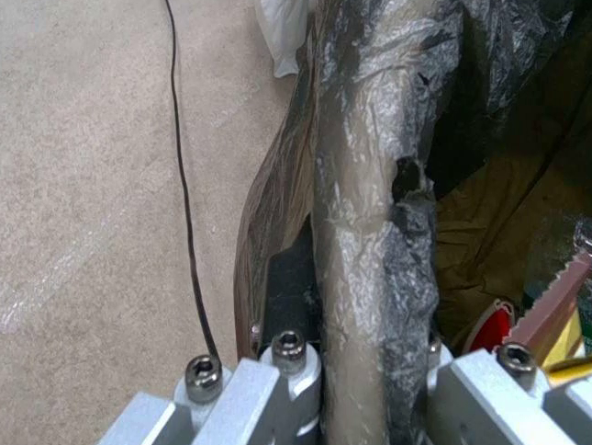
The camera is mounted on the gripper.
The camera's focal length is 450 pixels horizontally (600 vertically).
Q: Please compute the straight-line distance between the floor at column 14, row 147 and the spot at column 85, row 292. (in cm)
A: 28.4 cm
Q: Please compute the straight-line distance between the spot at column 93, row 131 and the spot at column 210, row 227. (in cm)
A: 27.4 cm
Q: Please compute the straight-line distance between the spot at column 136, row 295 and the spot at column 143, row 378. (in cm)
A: 9.7 cm
